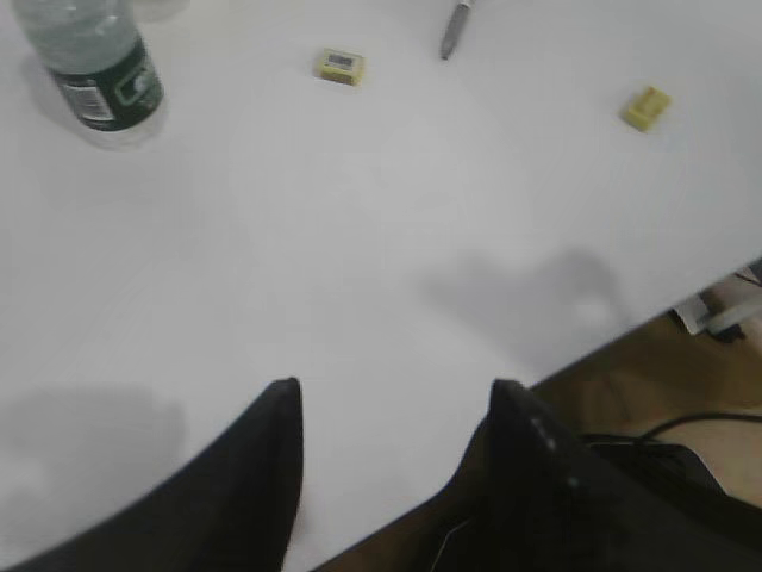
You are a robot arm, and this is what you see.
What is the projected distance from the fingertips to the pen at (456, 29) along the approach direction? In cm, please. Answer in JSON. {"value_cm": 40.2}
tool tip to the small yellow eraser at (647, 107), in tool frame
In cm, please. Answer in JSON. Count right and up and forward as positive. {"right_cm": 18.9, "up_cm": 2.8, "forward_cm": 34.6}
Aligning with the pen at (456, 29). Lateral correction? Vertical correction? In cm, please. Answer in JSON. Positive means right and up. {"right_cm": 5.4, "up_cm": 8.2}
